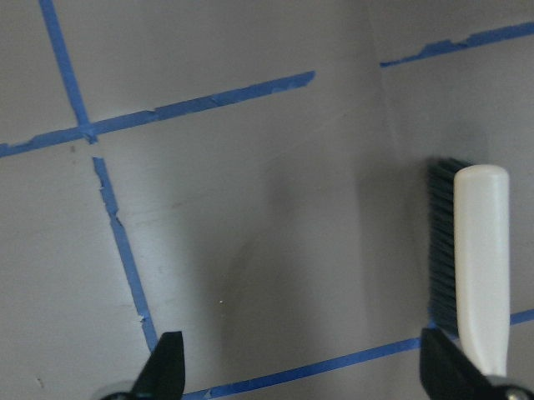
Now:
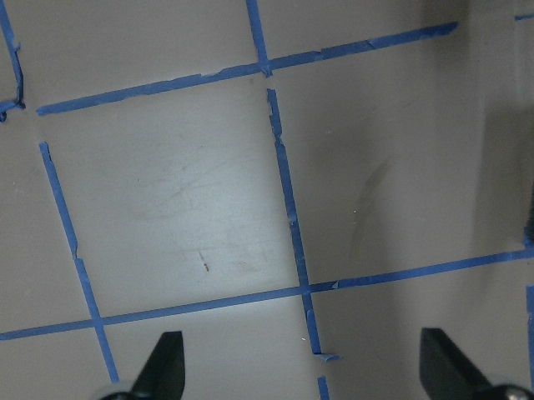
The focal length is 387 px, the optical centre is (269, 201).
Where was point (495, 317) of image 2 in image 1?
out of view
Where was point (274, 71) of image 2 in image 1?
[99, 136]
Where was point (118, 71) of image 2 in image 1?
out of view
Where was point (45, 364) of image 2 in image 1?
out of view
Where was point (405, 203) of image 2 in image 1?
[281, 287]
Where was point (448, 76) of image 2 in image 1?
[312, 134]
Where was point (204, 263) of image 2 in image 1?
[37, 377]
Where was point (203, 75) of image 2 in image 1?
[10, 144]
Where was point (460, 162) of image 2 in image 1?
[340, 234]
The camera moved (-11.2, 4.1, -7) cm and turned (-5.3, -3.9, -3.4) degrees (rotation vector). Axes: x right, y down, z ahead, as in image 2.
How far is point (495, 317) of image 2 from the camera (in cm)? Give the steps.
In image 1: out of view, so can't triangulate
Estimated depth ≈ 42.5 cm
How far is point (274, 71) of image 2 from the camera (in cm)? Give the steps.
In image 1: (99, 136)
Lens distortion: small
With the camera's turn undone = (99, 136) rotated by (5.3, 3.9, 3.4) degrees = (132, 92)
Disparity in x = 132 − 274 = -142 px
Pixels from centre = 132 − 269 = -137 px
Depth = (focal length × move right − pixels from centre × move ahead) / disparity = (387 × (-11.2) − (-137) × (-7)) / (-142) = (-4334.4 − 959) / (-142) = -5293.4 / (-142) = 37.3 cm
